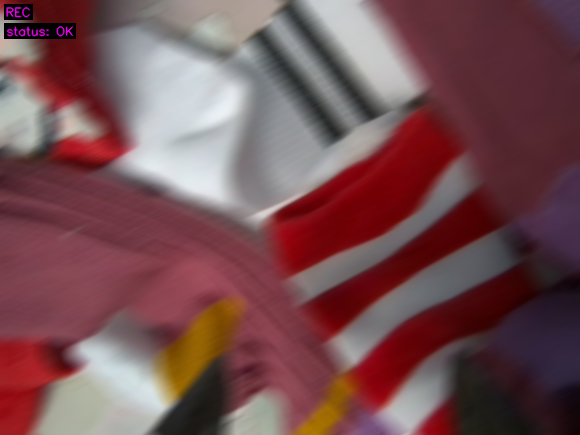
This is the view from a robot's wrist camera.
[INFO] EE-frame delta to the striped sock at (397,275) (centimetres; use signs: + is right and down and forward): [2.4, -0.1, 3.4]
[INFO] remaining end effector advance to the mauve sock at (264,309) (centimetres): 4.6
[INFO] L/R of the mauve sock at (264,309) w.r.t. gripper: left
